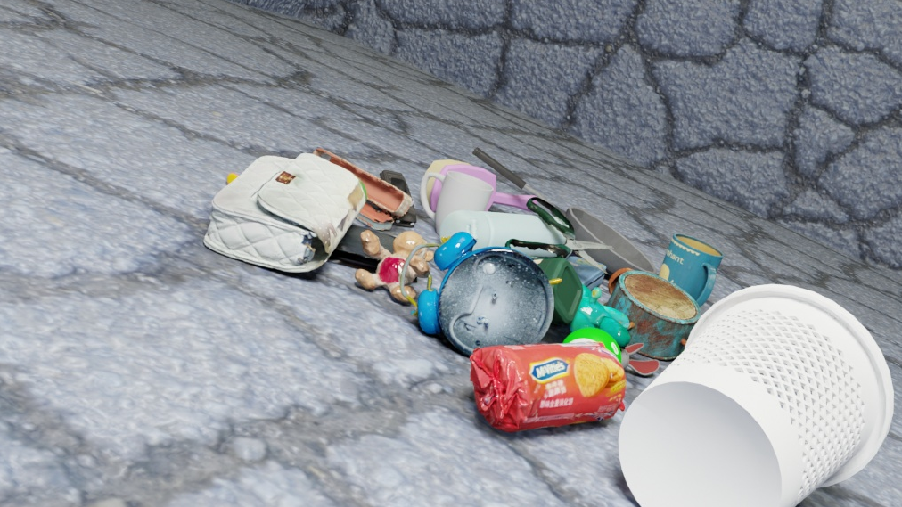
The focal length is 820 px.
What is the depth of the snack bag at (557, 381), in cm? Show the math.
Edges: (473, 389), (626, 381)
True size parallel to the image plane ≈ 13.8 cm
Size in the image = sqrt((626 - 473)^2 + (389 - 381)^2) = 153 px
Distance from the camera = focal length * true size / size in the image = 820 * 13.8 / 153 = 74.0 cm
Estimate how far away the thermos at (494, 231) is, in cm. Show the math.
Edges: (440, 224), (567, 240)
True size parallel to the image plane ≈ 18.2 cm
Size in the image = sqrt((567 - 440)^2 + (240 - 224)^2) = 128 px
Distance from the camera = focal length * true size / size in the image = 820 * 18.2 / 128 = 116.6 cm
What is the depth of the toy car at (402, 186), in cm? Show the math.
Edges: (391, 170), (409, 227)
True size parallel to the image plane ≈ 8.7 cm
Size in the image = sqrt((409 - 391)^2 + (227 - 170)^2) = 60 px
Distance from the camera = focal length * true size / size in the image = 820 * 8.7 / 60 = 118.9 cm
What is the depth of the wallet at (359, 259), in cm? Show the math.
Edges: (330, 260), (407, 229)
True size parallel to the image plane ≈ 10.0 cm
Size in the image = sqrt((407 - 330)^2 + (260 - 229)^2) = 83 px
Distance from the camera = focal length * true size / size in the image = 820 * 10.0 / 83 = 98.8 cm
